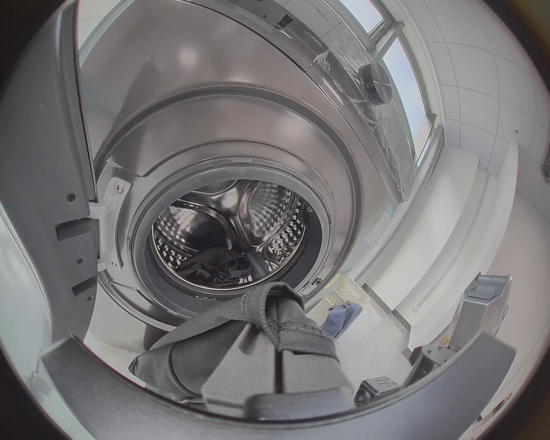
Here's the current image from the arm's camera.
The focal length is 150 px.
Could you estimate how far the steel drum seen at (229, 234) is from the camera?
516 mm
What distance is the point at (272, 102) from the camera at?
124 mm
Quick one: depth of the point at (305, 267)?
306 mm
Say the depth of the point at (265, 84).
109 mm
Measure how far the steel drum seen at (229, 234) and the point at (265, 84) are from each other.
471 mm
Where along the depth axis is the point at (200, 178), counting from the camera?
133 mm
the camera and the point at (195, 277) less than 200 mm apart?
No
The point at (337, 122) is how far from the camera?
150 mm
